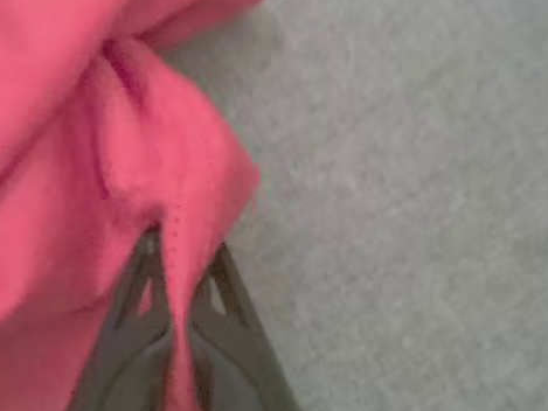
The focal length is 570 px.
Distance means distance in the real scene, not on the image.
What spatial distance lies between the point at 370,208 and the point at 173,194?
5.1cm

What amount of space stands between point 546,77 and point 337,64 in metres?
0.053

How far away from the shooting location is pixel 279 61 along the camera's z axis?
5.61 inches

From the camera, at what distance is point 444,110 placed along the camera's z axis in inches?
5.71

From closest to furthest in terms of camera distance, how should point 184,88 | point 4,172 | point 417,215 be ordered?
1. point 4,172
2. point 184,88
3. point 417,215

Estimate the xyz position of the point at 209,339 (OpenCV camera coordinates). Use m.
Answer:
(-0.008, 0.017, 0.074)

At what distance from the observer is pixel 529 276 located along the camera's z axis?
0.134 meters

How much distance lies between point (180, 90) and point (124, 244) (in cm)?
3.2

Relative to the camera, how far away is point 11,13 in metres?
0.106

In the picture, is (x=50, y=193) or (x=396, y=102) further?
(x=396, y=102)

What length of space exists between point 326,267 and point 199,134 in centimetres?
4.3

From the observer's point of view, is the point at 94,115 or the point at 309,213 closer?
the point at 94,115

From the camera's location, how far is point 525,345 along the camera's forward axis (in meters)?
0.129

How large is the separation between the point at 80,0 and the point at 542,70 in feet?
0.376

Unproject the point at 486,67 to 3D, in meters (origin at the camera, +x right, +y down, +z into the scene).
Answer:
(0.052, -0.035, 0.151)

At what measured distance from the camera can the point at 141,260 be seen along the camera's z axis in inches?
3.59

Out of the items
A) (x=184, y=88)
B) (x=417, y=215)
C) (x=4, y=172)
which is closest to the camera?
(x=4, y=172)

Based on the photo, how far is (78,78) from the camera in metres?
0.106

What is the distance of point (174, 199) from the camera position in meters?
0.098

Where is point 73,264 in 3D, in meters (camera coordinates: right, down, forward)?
(-0.035, 0.010, 0.096)

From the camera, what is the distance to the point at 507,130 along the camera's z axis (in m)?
0.146

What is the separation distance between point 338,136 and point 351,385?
5.6 centimetres

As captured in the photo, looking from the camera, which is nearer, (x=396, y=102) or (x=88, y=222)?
(x=88, y=222)
